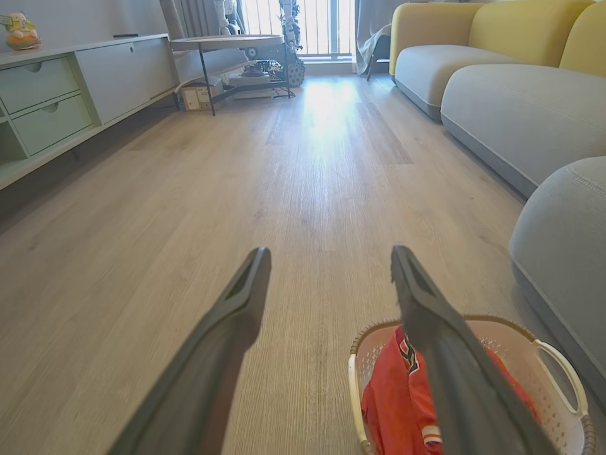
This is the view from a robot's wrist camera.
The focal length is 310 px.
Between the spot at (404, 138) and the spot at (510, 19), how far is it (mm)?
approx 1196 mm
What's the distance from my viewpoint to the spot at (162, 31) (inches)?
Somewhere near 108.4 in.
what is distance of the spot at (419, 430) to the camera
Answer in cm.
37.6 cm, roughly.
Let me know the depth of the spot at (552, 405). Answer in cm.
37.6 cm, roughly.
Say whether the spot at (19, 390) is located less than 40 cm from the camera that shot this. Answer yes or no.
No.
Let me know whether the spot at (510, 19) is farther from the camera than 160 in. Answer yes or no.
No.
